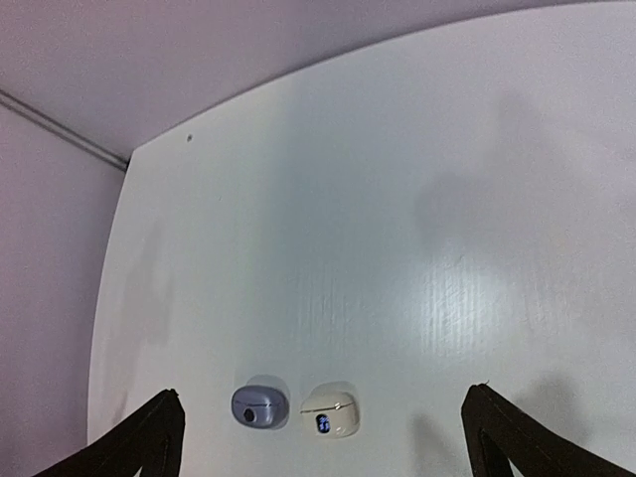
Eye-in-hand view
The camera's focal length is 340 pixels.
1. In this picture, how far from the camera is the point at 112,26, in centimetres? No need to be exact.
38
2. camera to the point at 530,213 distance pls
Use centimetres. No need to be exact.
27
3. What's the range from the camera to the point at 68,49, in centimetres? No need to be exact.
41
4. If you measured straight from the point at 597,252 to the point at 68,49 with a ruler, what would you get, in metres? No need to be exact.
0.78
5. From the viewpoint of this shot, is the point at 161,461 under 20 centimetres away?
yep
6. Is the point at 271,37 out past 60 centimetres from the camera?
nope
